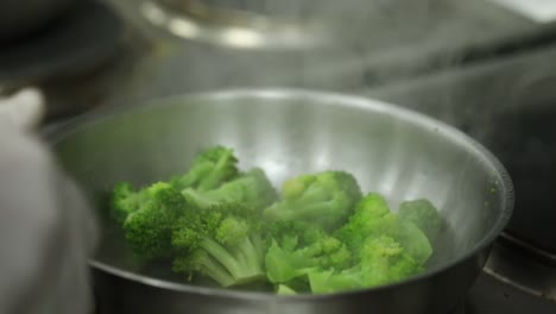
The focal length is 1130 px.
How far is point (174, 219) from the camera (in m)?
0.549
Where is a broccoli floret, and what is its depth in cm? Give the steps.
Location: (367, 268)
Opposite edges: (310, 286), (410, 256)
Span in the image = sqrt((410 - 310)**2 + (286 - 256)**2) = 104 px
Physical span ~ 4.8 cm
Depth = focal length * physical span / span in the image = 1130 * 4.8 / 104 = 52.2 cm
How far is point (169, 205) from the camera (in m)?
0.556
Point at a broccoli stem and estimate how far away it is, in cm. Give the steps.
Location: (237, 261)
Opposite edges: (201, 242), (264, 274)
Span in the image = sqrt((264 - 201)**2 + (274 - 242)**2) = 71 px
Physical span ~ 3.3 cm
Depth = focal length * physical span / span in the image = 1130 * 3.3 / 71 = 52.5 cm
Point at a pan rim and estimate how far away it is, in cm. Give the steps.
Location: (314, 98)
Opposite edges: (43, 133), (513, 190)
Span in the image = sqrt((513 - 43)**2 + (190 - 133)**2) = 473 px
Physical span ~ 25.4 cm
Depth = focal length * physical span / span in the image = 1130 * 25.4 / 473 = 60.7 cm
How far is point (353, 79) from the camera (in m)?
0.798
